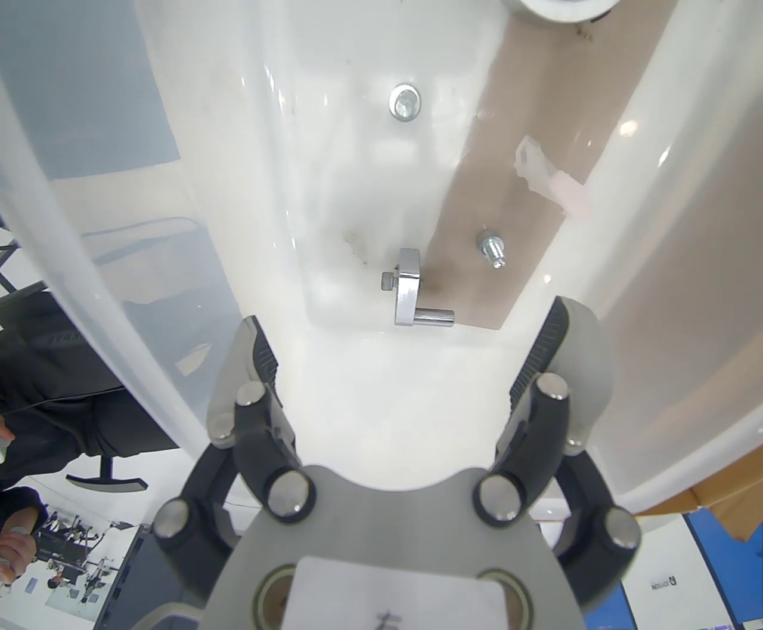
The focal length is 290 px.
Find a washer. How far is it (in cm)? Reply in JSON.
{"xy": [404, 101], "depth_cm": 11.2}
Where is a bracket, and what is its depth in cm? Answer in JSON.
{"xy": [409, 286], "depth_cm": 14.5}
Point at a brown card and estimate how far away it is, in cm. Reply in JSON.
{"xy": [514, 119], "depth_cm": 11.6}
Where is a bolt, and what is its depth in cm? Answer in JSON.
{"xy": [491, 247], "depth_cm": 14.3}
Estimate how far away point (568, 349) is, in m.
0.087
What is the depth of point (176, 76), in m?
0.102
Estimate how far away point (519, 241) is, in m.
0.151
